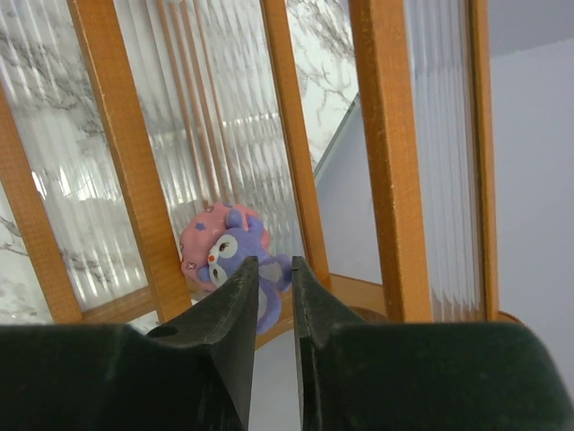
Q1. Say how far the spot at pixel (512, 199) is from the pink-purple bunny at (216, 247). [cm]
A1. ~32.7 cm.

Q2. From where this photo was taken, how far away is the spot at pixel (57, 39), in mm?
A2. ~293 mm.

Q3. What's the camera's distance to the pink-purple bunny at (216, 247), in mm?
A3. ~189 mm.

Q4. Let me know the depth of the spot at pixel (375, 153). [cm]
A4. ~11.9 cm.

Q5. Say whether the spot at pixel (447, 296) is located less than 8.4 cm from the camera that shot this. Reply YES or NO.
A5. NO.

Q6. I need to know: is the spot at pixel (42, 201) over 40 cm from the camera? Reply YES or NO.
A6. NO.

